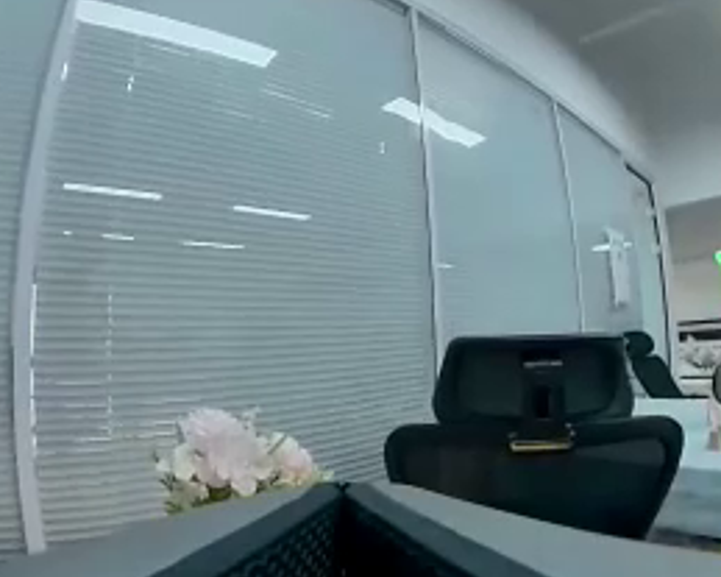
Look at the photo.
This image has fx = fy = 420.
[request] how far is the spot at (418,76) from the spot at (499,310) in real life
Answer in feet. Answer in JSON.
[reply] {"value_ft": 3.1}
[request] how far is the spot at (338,302) from the spot at (672,335) in real life
Answer in feet. Answer in JSON.
[reply] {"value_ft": 12.0}
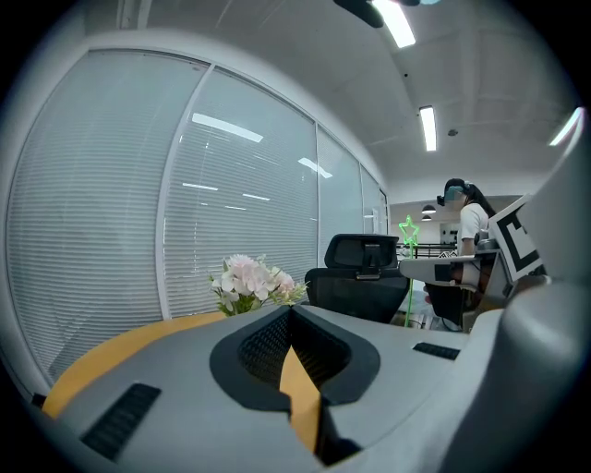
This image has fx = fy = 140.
[request] how far is the spot at (289,133) from the spot at (300,351) in real life
Answer in feet. Answer in JSON.
[reply] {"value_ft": 4.4}
[request] how far is the spot at (323,298) from the spot at (377,309) in real life
Answer in feet. Answer in JSON.
[reply] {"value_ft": 0.9}
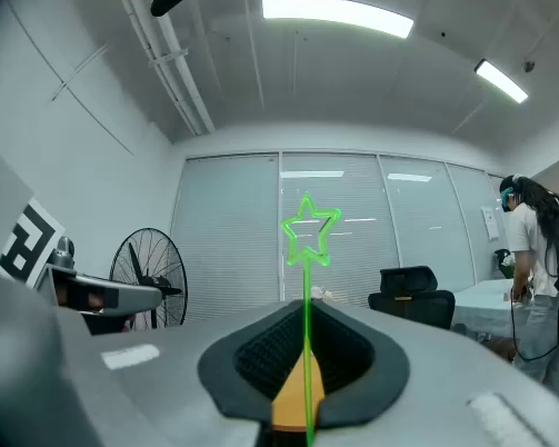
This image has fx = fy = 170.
[request] how far is the spot at (425,110) from the spot at (371,175) in real life
Answer in feet. Answer in JSON.
[reply] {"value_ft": 6.7}
[request] how far is the spot at (298,281) from the spot at (439,113) in real life
Answer in feet. Answer in JSON.
[reply] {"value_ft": 11.9}
